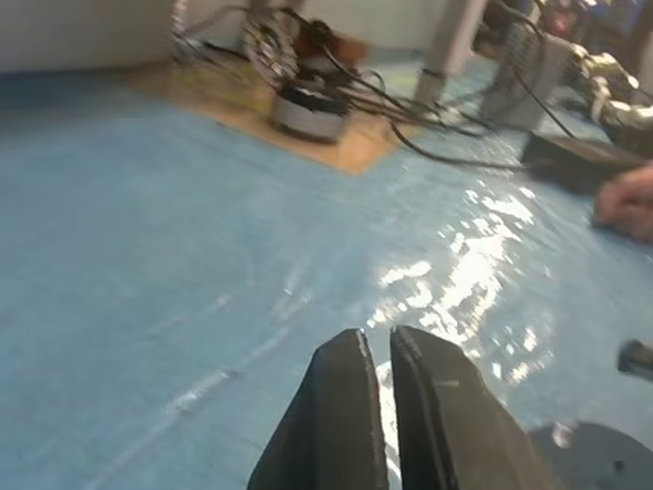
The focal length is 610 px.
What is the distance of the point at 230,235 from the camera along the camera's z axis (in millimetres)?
406

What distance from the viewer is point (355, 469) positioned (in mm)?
65

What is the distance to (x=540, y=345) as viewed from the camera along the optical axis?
1.255 ft

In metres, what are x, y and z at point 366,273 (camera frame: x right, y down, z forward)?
(0.027, 0.020, 0.409)

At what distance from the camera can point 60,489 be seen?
0.193m

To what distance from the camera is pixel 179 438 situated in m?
0.228

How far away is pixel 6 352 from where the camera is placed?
243 mm

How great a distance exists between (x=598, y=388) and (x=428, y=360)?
313 millimetres

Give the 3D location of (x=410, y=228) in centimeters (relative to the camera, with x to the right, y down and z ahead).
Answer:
(7.0, -1.2, 50.5)

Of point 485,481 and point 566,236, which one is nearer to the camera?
point 485,481

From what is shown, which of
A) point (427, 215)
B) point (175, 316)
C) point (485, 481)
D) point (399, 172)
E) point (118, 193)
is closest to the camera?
point (485, 481)

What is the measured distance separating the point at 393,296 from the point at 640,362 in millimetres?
172

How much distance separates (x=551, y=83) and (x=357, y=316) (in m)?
0.678

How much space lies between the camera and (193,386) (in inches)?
10.15

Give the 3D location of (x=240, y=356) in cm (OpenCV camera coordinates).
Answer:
(-4.1, 5.4, 28.7)

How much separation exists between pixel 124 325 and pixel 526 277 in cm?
31.9

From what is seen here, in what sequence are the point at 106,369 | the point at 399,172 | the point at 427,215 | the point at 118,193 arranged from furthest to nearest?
the point at 399,172 > the point at 427,215 > the point at 118,193 > the point at 106,369

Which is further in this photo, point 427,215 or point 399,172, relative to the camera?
point 399,172

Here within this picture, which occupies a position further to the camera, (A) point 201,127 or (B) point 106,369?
(A) point 201,127

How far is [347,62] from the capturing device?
879 mm

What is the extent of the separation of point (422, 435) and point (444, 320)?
309 millimetres

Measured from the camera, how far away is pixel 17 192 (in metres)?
0.377

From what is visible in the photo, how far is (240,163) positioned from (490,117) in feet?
1.754
